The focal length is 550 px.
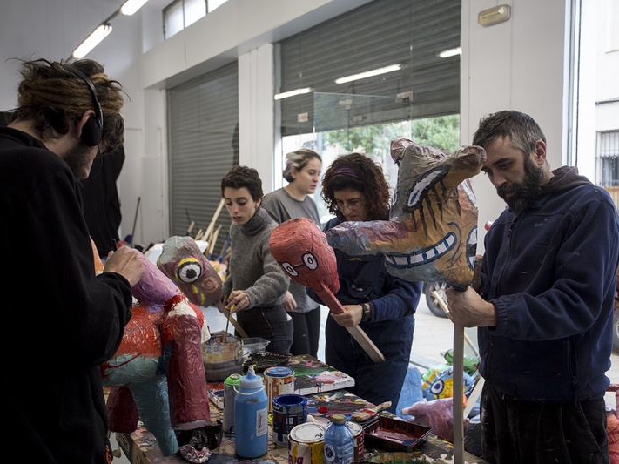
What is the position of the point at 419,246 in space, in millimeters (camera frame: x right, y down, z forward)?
(251, 34, 1264)

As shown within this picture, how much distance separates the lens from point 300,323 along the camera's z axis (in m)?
2.93

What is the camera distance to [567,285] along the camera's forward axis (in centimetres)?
139

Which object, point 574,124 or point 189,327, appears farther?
point 574,124

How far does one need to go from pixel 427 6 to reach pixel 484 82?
3.54 ft

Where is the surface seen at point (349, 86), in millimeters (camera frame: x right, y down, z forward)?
(352, -1280, 4856)

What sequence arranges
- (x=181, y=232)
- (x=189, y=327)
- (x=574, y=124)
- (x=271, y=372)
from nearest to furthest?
(x=189, y=327), (x=271, y=372), (x=574, y=124), (x=181, y=232)

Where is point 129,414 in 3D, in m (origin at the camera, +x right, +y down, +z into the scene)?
(-0.52, 0.53, 1.60)

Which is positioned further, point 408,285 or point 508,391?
point 408,285

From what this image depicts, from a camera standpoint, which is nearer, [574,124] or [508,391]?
[508,391]

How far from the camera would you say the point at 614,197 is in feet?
9.52

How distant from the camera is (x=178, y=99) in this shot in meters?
8.35

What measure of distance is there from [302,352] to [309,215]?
84 cm

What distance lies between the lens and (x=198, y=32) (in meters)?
6.83

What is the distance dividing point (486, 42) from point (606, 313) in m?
2.16

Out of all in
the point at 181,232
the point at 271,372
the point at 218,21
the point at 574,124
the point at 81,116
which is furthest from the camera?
the point at 181,232

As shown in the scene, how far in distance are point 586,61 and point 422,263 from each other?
2.19 metres

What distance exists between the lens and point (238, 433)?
1476 mm

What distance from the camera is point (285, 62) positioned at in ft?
18.7

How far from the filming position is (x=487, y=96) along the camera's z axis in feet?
10.5

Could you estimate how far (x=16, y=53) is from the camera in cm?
807

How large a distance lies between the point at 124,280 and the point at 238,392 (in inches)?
19.2

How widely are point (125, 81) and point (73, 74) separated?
324 inches
